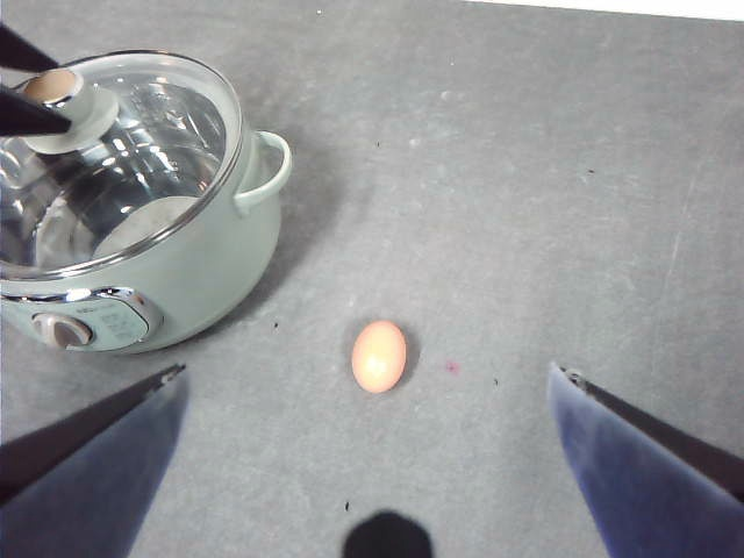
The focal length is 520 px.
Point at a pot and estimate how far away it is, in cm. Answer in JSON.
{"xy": [199, 267], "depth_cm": 39.0}
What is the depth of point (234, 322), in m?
0.47
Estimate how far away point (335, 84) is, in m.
0.63
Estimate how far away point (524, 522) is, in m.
0.36
